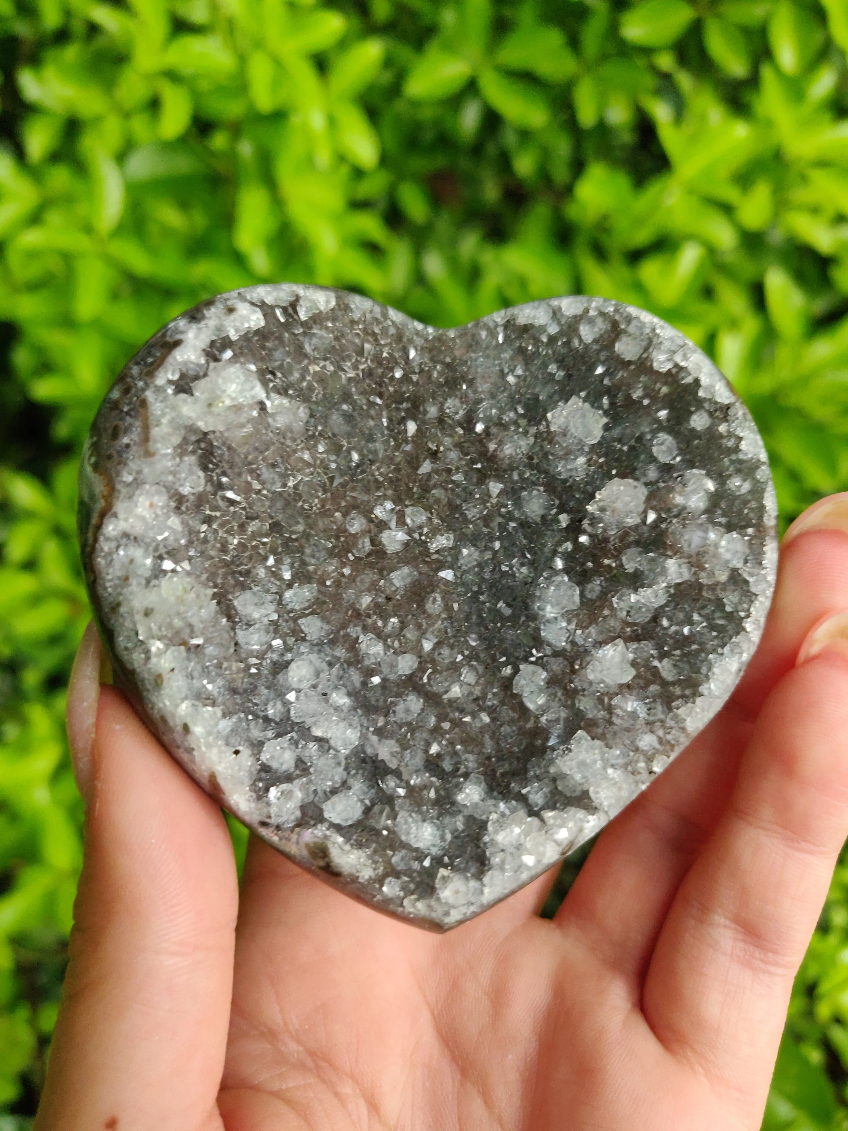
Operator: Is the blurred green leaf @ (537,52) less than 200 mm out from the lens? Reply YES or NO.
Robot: NO
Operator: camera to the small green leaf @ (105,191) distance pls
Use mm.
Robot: Approximately 302 mm.
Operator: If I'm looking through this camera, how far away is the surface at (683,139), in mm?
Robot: Roughly 310 mm from the viewpoint.
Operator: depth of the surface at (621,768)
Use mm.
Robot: Maybe 271 mm.
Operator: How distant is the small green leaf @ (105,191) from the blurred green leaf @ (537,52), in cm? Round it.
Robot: My estimate is 11 cm.
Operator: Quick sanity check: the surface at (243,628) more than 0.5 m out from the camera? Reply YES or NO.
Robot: NO
